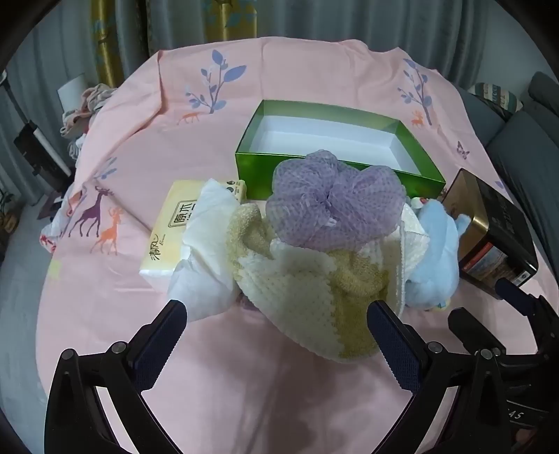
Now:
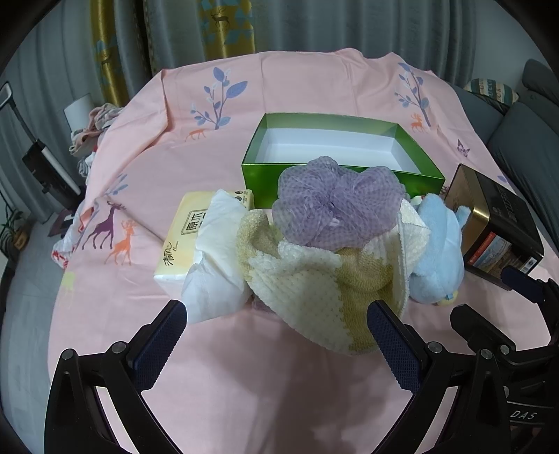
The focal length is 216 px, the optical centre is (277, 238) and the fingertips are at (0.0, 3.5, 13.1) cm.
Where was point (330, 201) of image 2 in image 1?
[327, 199]
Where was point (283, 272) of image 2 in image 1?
[274, 274]
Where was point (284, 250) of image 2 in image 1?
[276, 249]
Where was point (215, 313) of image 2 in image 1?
[202, 314]
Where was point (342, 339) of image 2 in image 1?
[332, 345]
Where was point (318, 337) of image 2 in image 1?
[308, 342]
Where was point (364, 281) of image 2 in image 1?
[359, 286]
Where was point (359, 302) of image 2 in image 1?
[352, 307]
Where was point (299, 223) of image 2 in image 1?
[294, 222]
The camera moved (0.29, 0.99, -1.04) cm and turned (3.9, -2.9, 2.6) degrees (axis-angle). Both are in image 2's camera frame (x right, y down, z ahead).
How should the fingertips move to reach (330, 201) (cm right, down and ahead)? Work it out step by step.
Same point in image 1: (327, 199)
Lens distortion: small
With the camera's turn undone = (327, 199) rotated by (-3.9, 2.9, -2.6) degrees = (337, 211)
Disparity in y = 211 - 201 = 10 px
Pixels from centre = 211 - 238 = -27 px
Depth = (focal length * move down - pixels from centre * move ahead) / disparity = (216 * 0.99 - (-27) * (-1.04)) / 10 = (213.84 - 28.08) / 10 = 185.76 / 10 = 18.6 cm
Right of the camera ≈ 4.7 cm
Down from the camera ≈ -3.3 cm
From the fingertips = (right, down, depth) - fingertips = (4.7, -3.3, 18.6) - (0.0, 3.5, 13.1) = (4.7, -6.8, 5.5) cm
Between the fingers? no
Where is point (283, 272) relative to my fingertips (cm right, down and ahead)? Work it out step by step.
Same point in image 1: (274, 274)
Lens distortion: small
With the camera's turn undone = (274, 274) rotated by (-3.9, 2.9, -2.6) degrees = (287, 289)
Disparity in y = 289 - 272 = 17 px
Pixels from centre = 289 - 238 = 51 px
Depth = (focal length * move down - pixels from centre * move ahead) / disparity = (216 * 0.99 - 51 * (-1.04)) / 17 = (213.84 - (-53.04)) / 17 = 266.88 / 17 = 15.7 cm
Right of the camera = (x - centre x) * depth / focal length = (283 - 277) * 15.7 / 216 = 0.4 cm
Down from the camera = (y - centre y) * depth / focal length = (272 - 238) * 15.7 / 216 = 2.5 cm
From the fingertips = (right, down, depth) - fingertips = (0.4, 2.5, 15.7) - (0.0, 3.5, 13.1) = (0.4, -1.0, 2.6) cm
Between the fingers? no
